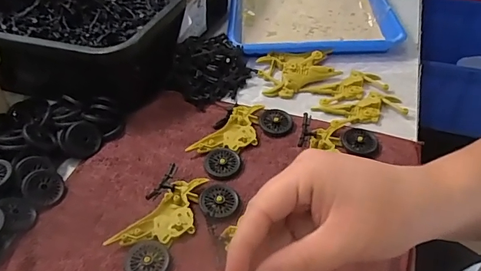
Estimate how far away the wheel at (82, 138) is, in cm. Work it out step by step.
Opposite edges: (57, 139), (102, 139)
True span ≈ 4.9 cm
Apparent span = 102 - 57 = 45 px
Focal length ≈ 420 px
Depth = focal length · true span / apparent span = 420 · 4.9 / 45 = 45.7 cm
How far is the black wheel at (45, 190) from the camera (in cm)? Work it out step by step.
Opposite edges: (20, 188), (65, 188)
True span ≈ 4.4 cm
Apparent span = 65 - 20 = 45 px
Depth = focal length · true span / apparent span = 420 · 4.4 / 45 = 41.1 cm
